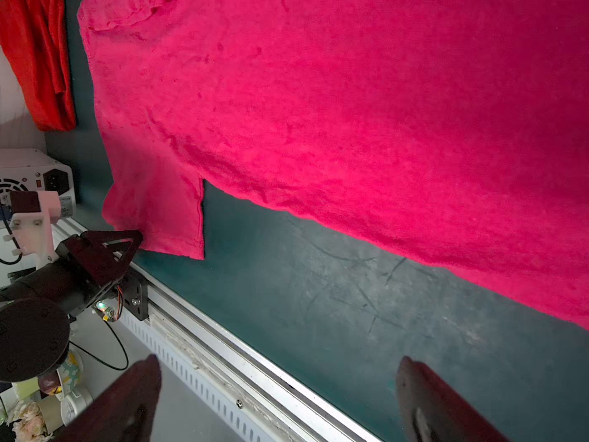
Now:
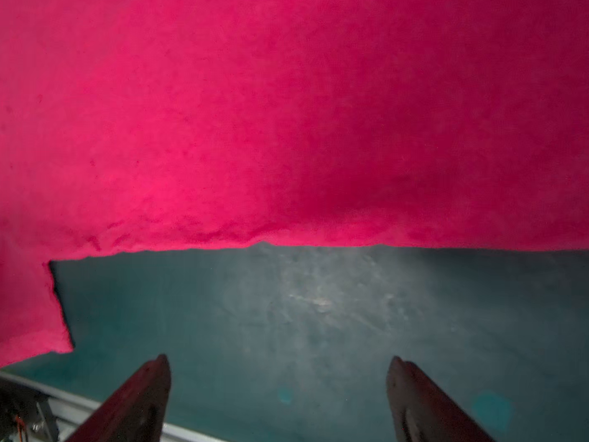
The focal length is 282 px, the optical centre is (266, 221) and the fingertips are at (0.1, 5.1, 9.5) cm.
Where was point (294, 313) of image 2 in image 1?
[439, 332]
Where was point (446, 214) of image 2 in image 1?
out of view
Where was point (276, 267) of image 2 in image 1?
[440, 290]
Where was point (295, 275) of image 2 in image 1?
[458, 305]
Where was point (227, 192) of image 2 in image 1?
[426, 213]
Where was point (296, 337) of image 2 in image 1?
[431, 350]
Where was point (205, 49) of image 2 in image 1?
[471, 85]
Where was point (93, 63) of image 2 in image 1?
[335, 45]
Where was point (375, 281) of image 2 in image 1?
[542, 345]
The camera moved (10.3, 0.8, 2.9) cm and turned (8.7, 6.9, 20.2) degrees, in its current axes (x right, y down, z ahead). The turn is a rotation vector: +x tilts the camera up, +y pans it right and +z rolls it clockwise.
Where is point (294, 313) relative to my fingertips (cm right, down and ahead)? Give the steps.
Match in image 1: (439, 332)
Lens distortion: small
With the camera's turn undone = (439, 332) rotated by (-8.7, -6.9, -20.2) degrees = (437, 312)
Parallax in x = 437 - 294 = 143 px
Pixels from centre = 437 - 266 = 171 px
Depth = (focal length * move right - pixels from centre * move ahead) / parallax = (282 * 10.3 - 171 * 2.9) / 143 = (2904.6 - 495.9) / 143 = 2408.7 / 143 = 16.8 cm
Right of the camera ~ 1.7 cm
Down from the camera ~ 5.2 cm
Offset = (right, down, depth) - fingertips = (1.7, 5.2, 16.8) - (0.1, 5.1, 9.5) = (1.6, 0.1, 7.3) cm
Would the fingertips close on that exact spot? no
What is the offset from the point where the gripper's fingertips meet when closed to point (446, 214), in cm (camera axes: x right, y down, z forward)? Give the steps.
Match in image 1: out of view, so can't triangulate
Estimated depth ~ 12.5 cm
Right of the camera = (x - centre x) * depth / focal length = (446 - 266) * 12.5 / 282 = 8.0 cm
Down from the camera = (y - centre y) * depth / focal length = (214 - 221) * 12.5 / 282 = -0.3 cm
Offset = (right, down, depth) - fingertips = (8.0, -0.3, 12.5) - (0.1, 5.1, 9.5) = (7.9, -5.4, 3.0) cm
Would the fingertips close on that exact spot? no
